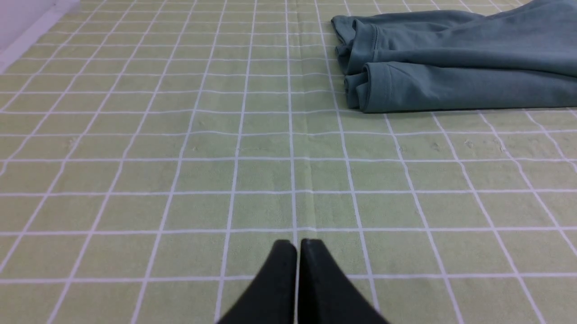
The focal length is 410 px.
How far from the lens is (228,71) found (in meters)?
0.481

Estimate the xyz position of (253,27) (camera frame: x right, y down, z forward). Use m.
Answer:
(-0.053, -0.199, 0.581)

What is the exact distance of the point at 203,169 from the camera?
1.130 feet

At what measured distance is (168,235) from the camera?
29.0 centimetres

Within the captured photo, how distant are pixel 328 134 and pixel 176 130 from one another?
145mm

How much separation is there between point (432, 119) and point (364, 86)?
0.250ft

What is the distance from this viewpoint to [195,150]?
0.363m

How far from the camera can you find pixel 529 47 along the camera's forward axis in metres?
0.453

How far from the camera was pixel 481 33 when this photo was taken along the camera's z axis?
1.657ft

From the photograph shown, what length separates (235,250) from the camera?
11.02 inches

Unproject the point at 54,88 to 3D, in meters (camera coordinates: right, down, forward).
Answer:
(-0.257, -0.086, 0.446)

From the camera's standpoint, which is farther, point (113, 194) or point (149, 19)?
point (149, 19)

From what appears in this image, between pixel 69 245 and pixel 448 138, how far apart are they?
326mm

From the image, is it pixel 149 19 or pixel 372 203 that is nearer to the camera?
pixel 372 203

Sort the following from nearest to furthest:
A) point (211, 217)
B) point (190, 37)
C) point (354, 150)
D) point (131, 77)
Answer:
point (211, 217)
point (354, 150)
point (131, 77)
point (190, 37)

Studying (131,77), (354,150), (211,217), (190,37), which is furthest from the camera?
(190,37)

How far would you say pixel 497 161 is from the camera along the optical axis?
1.170 feet

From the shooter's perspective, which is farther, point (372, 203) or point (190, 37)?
point (190, 37)

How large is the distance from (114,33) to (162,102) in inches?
8.20

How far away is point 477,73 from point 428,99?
63 mm

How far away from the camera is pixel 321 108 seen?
1.379ft

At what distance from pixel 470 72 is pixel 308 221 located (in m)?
0.245

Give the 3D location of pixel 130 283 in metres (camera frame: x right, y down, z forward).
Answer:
(-0.101, 0.074, 0.260)
